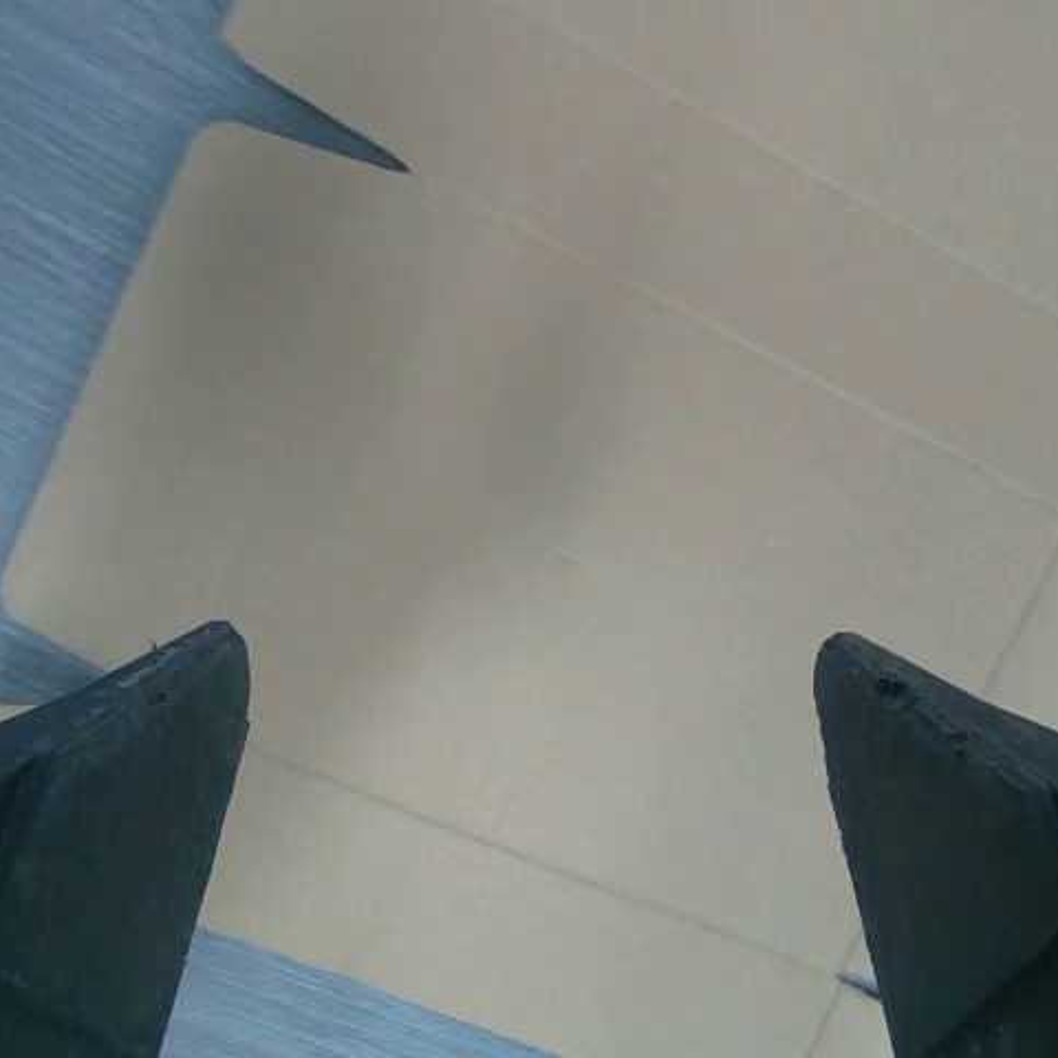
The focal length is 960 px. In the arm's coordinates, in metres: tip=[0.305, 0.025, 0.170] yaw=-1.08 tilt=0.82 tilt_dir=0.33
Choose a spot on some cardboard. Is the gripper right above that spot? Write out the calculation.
Cardboard: at (1041, 131)
Spot straight below the gripper: (454, 560)
Error right in the picture ≈ 0.195 m
Error up in the picture ≈ 0.141 m
Picture right, in the arm's axes = (cos(yaw), sin(yaw)) = (cos(-1.08), sin(-1.08)) = (0.471, -0.882)
Picture up, in the arm's axes = (-sin(yaw), cos(yaw)) = (0.882, 0.471)
Move = error right × picture right + error up × picture up = 0.195 × (0.471, -0.882) + 0.141 × (0.882, 0.471) = (0.216, -0.106) m
Goal = tip + move = (0.305, 0.025) + (0.216, -0.106) = (0.521, -0.081) m
Length of the move = √(0.216² + (-0.106)²) = 0.241 m
Lined up (within 0.02 m)? 0.241 ≥ 0.02, so no
